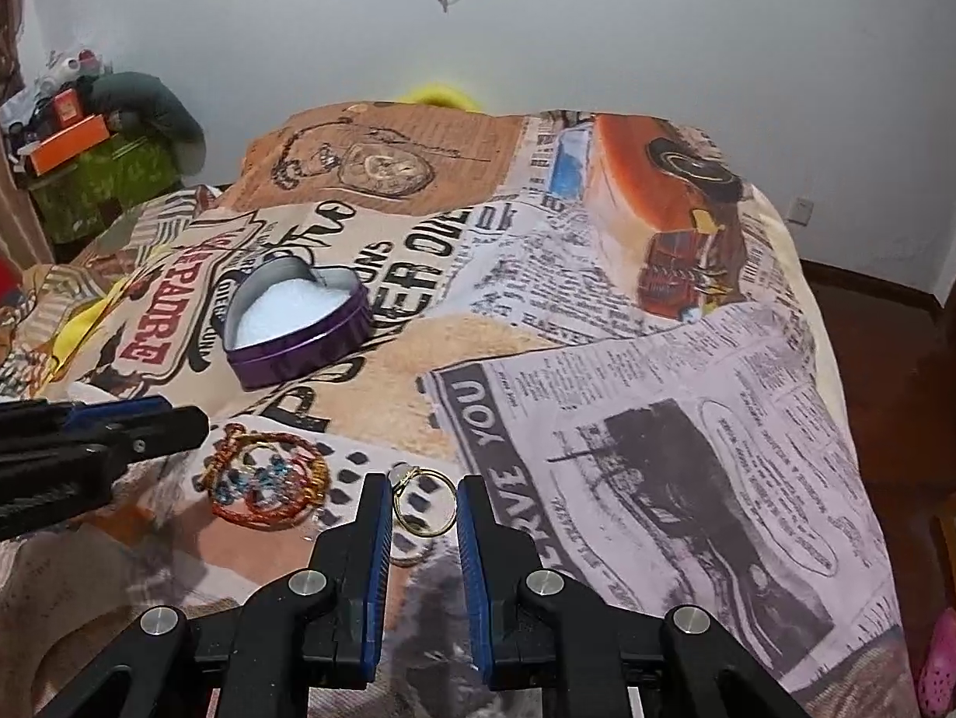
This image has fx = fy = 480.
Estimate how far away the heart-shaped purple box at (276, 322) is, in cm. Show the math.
Physical size: about 9.9 cm
Opposite edges: (225, 346), (361, 284)
Apparent size = sqrt((361 - 225)^2 + (346 - 284)^2) = 149 px
Distance from the camera = focal length * physical size / apparent size = 480 * 9.9 / 149 = 31.9 cm
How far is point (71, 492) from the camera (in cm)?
10.8
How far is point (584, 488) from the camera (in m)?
0.212
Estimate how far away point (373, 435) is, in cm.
22.6
